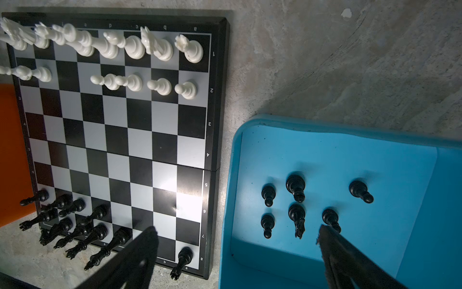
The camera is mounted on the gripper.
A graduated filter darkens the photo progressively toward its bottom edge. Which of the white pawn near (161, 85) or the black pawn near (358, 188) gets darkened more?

The black pawn

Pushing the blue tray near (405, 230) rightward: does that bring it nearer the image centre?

No

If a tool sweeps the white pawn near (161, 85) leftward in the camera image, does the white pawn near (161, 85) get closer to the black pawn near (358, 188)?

No

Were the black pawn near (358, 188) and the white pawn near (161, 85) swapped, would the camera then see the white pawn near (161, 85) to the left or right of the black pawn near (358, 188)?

Right

